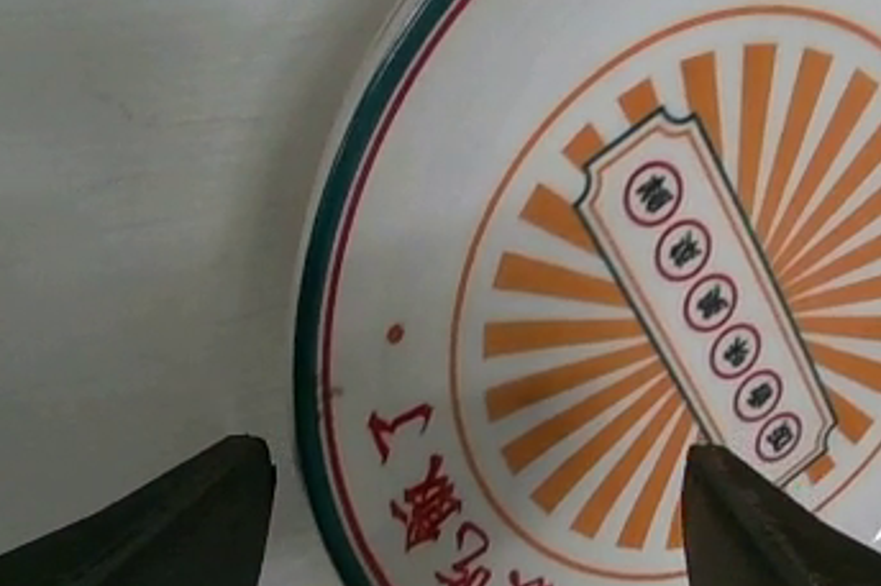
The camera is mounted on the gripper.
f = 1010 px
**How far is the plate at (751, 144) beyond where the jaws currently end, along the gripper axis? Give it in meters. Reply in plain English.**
The remaining forward travel before the fingers are even with the plate at (751, 144) is 0.057 m.

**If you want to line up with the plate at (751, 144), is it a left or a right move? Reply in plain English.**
Relative to the gripper, the plate at (751, 144) is on the right.

